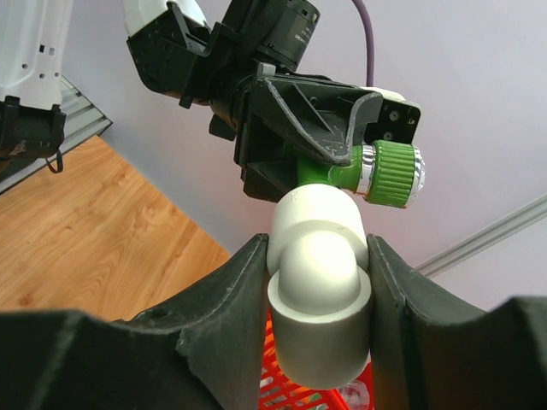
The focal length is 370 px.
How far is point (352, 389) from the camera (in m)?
0.56
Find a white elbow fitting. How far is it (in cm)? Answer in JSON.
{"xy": [318, 289], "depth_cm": 10.9}
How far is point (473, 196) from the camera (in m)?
0.83
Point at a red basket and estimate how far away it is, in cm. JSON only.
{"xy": [283, 395], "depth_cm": 48.4}
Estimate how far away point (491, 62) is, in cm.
68.2
